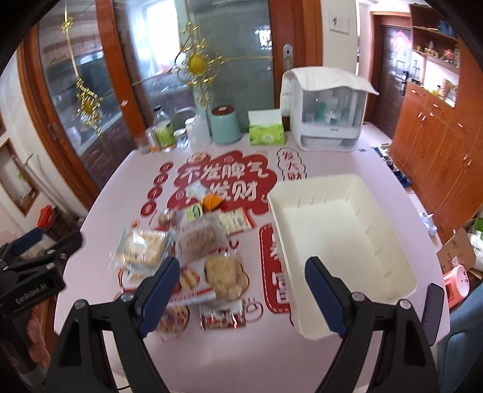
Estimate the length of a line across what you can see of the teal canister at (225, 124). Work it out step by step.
True size ≈ 10.6 cm
Edge pixels: (210, 128), (238, 121)
Size in pixels = sqrt((238 - 210)^2 + (128 - 121)^2) = 29 px
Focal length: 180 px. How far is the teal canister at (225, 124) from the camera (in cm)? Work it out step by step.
Distance = focal length * true size / size in pixels = 180 * 10.6 / 29 = 65.8 cm
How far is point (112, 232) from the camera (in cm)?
45.7
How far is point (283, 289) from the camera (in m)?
0.327
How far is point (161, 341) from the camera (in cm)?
26.7
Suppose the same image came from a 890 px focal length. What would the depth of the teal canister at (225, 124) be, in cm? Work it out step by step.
Distance = focal length * true size / size in pixels = 890 * 10.6 / 29 = 325.3 cm
